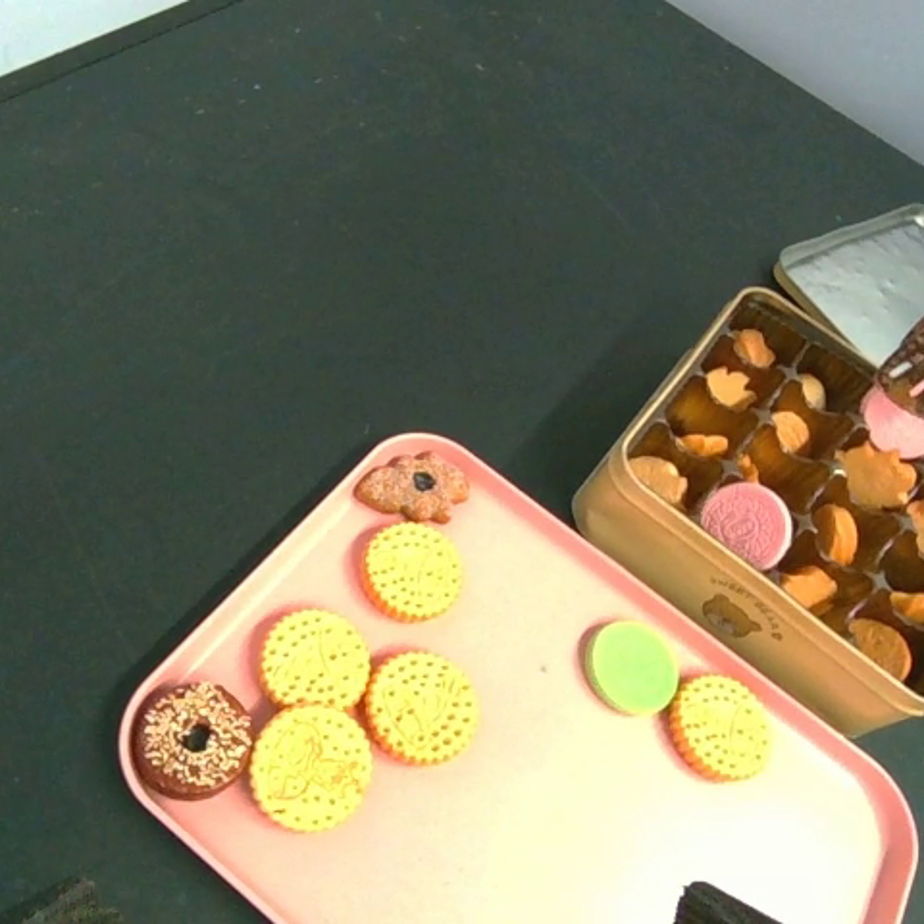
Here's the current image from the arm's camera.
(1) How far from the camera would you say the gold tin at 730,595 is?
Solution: Around 38.5 centimeters
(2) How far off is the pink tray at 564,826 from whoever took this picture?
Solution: Around 34.6 centimeters
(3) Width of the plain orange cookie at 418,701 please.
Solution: Around 4.8 centimeters
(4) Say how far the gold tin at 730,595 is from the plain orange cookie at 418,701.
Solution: Around 15.4 centimeters
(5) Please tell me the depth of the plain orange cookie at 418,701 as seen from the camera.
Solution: Around 34.9 centimeters
